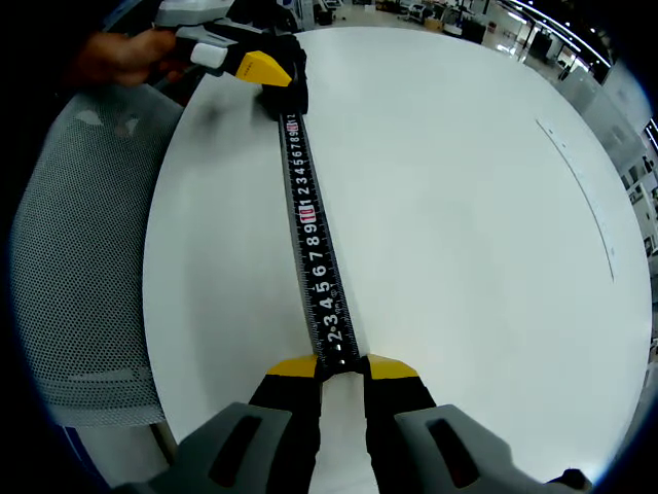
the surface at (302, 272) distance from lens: 5.3 inches
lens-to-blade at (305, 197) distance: 5.9 inches
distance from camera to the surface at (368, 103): 7.8 inches
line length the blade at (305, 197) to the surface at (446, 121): 7.2 inches
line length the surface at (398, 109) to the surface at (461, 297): 7.8 inches
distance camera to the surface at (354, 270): 5.7 inches
